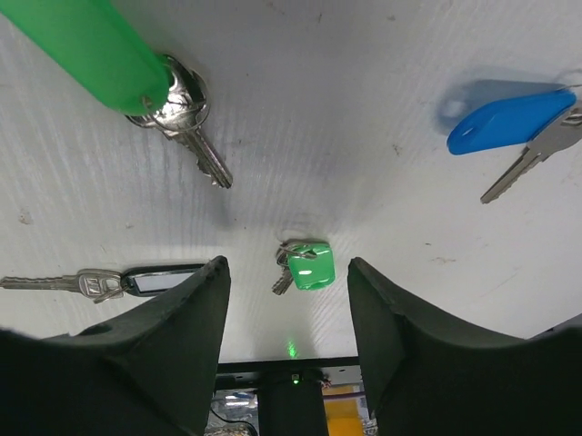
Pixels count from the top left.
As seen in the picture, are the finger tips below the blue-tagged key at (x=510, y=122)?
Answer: yes
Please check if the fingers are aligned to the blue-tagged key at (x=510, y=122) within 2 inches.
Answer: no
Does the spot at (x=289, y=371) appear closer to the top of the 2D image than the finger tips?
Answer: no
